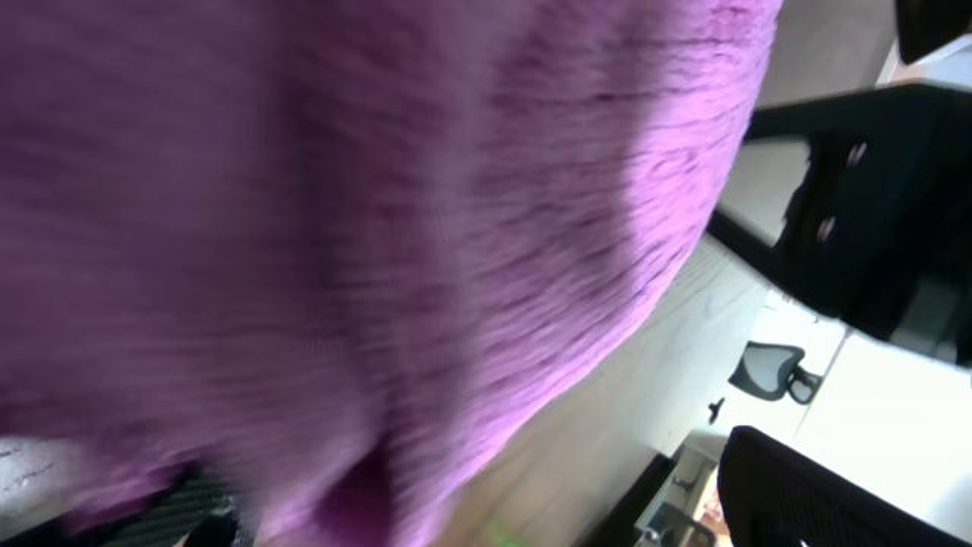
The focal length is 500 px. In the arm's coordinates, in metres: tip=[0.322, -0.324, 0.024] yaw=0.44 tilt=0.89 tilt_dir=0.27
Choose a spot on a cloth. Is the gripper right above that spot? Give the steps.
Cloth: pixel (359, 199)
Spot straight below the gripper: (387, 380)
Offset right in the image ≈ 0.002 m
Offset up in the image ≈ 0.042 m
Image right, in the arm's axes = (cos(yaw), sin(yaw)) = (cos(0.44), sin(0.44)) = (0.905, 0.426)
Image up, in the arm's axes = (-sin(yaw), cos(yaw)) = (-0.426, 0.905)
Move = offset right * image right + offset up * image up = 0.002 * (0.905, 0.426) + 0.042 * (-0.426, 0.905) = (-0.016, 0.039) m
New position = tip + move = (0.322, -0.324) + (-0.016, 0.039) = (0.306, -0.285) m
Length of the move = sqrt((-0.016)^2 + 0.039^2) = 0.042 m
Lined up (within 0.02 m)? 0.042 >= 0.02, so no
